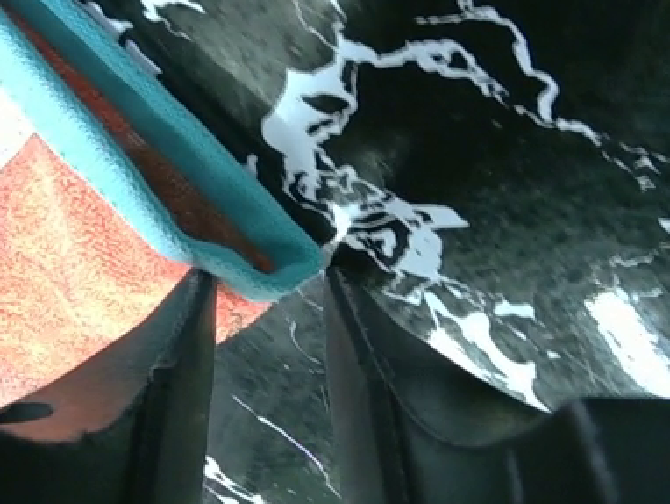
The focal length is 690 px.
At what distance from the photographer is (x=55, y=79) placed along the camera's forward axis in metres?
0.116

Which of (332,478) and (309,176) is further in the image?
(332,478)

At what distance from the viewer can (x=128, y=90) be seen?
12.3cm

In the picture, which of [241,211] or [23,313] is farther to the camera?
[23,313]

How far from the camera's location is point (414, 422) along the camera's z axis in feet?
0.236

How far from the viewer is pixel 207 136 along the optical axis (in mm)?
130

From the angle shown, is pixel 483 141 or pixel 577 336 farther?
pixel 577 336

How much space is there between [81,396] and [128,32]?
2.87 inches

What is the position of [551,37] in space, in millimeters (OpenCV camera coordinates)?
(32, -32, 102)

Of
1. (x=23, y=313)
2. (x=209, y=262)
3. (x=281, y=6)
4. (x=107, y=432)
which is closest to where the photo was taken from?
(x=107, y=432)

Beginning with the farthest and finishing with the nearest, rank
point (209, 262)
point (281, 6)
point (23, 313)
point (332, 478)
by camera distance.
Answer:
point (332, 478), point (23, 313), point (209, 262), point (281, 6)

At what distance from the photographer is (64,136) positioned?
120 millimetres

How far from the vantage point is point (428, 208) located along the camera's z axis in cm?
13.1

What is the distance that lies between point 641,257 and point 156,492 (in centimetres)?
9.1

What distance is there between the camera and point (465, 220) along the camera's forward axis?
0.426 feet

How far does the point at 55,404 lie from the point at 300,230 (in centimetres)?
7.3

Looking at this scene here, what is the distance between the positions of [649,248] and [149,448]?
0.091 meters

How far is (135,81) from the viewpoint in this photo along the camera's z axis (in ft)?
0.404

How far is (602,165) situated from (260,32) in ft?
0.200

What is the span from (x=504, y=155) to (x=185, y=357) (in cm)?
6.2

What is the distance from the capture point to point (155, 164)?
0.431 ft

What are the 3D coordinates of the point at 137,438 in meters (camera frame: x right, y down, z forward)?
(-0.020, 0.018, 0.068)

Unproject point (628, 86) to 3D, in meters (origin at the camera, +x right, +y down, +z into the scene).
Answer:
(0.044, -0.025, 0.104)
